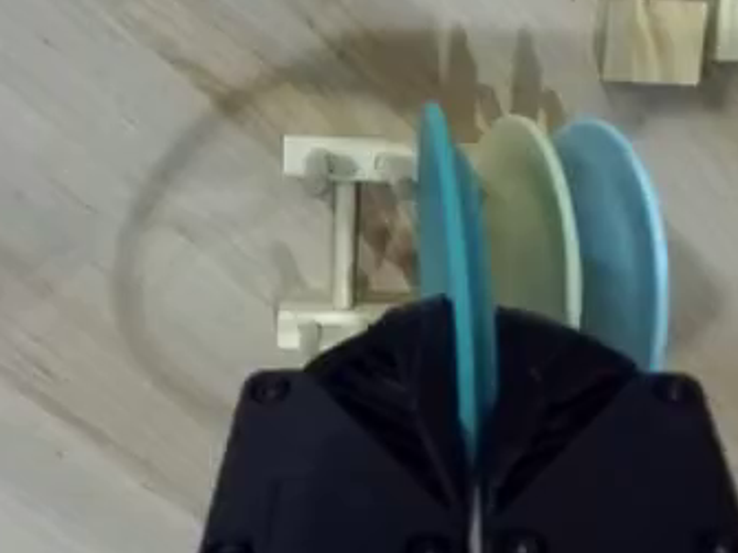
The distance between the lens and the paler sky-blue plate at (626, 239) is 23.0cm.
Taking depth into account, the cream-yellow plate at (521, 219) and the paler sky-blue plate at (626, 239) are 3.3cm apart.
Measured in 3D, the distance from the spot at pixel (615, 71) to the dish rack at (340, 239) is 12.4cm.
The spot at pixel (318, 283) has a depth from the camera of 33.2cm.
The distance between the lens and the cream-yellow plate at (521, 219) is 24.5cm.
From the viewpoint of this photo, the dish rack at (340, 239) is 31.9cm away.
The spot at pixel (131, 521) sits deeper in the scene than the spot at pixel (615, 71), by 5.5cm.
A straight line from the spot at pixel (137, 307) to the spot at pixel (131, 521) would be 9.4cm long.
